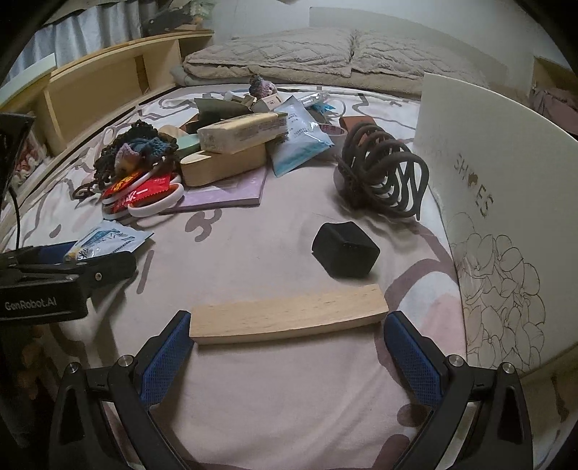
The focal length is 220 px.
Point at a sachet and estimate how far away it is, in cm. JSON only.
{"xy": [108, 239], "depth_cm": 13.0}
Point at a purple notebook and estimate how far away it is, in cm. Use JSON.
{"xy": [231, 189], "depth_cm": 17.8}
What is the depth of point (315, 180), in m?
0.191
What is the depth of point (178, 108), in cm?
41.0
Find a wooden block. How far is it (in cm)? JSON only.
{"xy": [289, 313], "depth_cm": 9.9}
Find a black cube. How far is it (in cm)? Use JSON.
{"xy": [345, 249], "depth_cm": 11.6}
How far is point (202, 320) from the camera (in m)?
0.098
